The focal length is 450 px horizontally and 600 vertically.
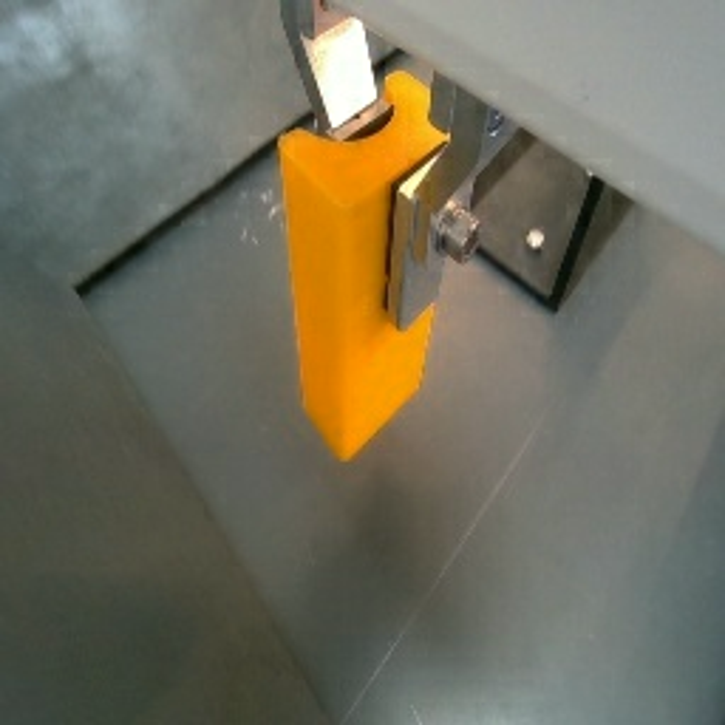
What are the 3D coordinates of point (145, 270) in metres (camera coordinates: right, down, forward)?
(-0.141, -0.048, 0.299)

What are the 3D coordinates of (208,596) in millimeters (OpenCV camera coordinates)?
(-60, 71, 180)

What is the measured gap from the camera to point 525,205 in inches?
12.03

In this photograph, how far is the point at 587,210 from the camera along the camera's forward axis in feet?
0.736

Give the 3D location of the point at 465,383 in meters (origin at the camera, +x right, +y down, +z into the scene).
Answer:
(0.063, 0.008, 0.251)

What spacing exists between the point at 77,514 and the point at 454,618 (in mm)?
159

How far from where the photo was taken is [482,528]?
8.44 inches

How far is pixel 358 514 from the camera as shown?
0.220 m

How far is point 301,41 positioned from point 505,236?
0.211 metres

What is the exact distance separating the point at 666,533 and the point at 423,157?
0.627ft

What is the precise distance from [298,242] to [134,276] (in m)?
0.210

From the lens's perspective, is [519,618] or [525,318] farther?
[525,318]

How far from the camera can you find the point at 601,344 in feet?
0.854

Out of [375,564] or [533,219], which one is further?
[533,219]

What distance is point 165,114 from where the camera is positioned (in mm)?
307

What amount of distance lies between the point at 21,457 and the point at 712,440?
324 millimetres

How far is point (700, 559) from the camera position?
20.4cm

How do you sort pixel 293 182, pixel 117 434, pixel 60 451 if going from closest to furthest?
1. pixel 293 182
2. pixel 60 451
3. pixel 117 434

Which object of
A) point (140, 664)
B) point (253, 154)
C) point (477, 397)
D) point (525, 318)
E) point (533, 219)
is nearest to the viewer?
point (140, 664)

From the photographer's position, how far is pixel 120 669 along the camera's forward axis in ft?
0.459

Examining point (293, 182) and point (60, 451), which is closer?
point (293, 182)

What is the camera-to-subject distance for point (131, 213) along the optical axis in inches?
11.75

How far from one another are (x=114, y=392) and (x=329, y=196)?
176 millimetres
